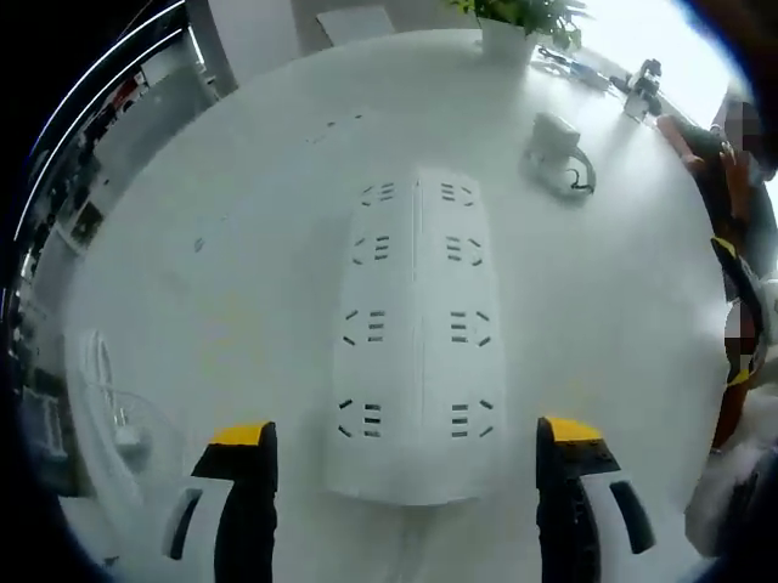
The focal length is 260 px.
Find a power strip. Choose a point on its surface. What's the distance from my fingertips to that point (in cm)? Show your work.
Where the fingertips would meet: pixel (393, 402), depth ≈ 12.4 cm
Power strip: pixel (415, 335), depth ≈ 12.2 cm
Forward = object depth - fingertip depth = 12.2 - 12.4 = -0.2 cm
Right of the fingertips ≈ 1.1 cm
Down from the fingertips ≈ -3.5 cm
Straight-line distance = √(forward² + right² + down²) = √((-0.2)² + 1.1² + (-3.5)²) = 3.7 cm
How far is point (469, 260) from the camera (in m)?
0.135
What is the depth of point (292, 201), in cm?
19.7
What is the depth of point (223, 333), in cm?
15.7
